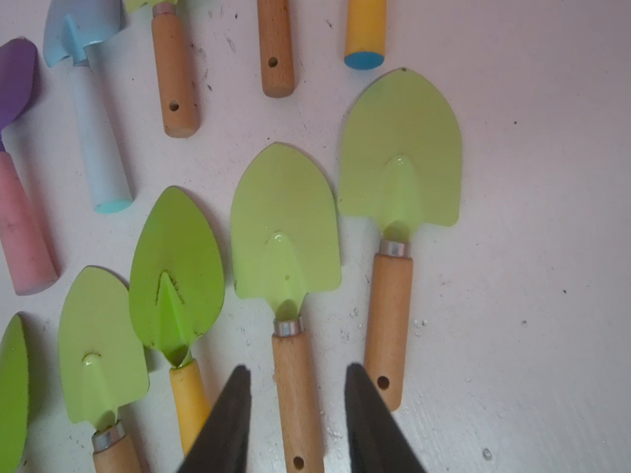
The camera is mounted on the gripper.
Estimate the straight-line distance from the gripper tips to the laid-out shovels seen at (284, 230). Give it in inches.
5.0 in
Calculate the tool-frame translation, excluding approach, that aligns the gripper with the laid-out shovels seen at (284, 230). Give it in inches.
0.4 in to the left and 1.1 in down
